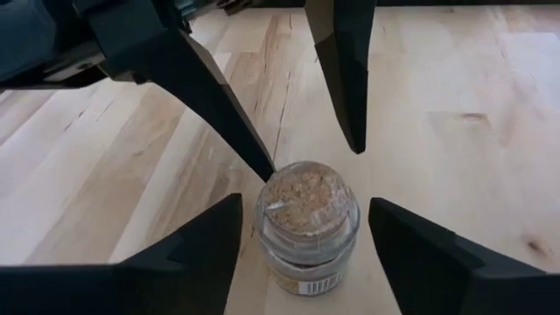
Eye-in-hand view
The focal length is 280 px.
the tiny brown jar at (307,225) observed depth - 9.8 centimetres
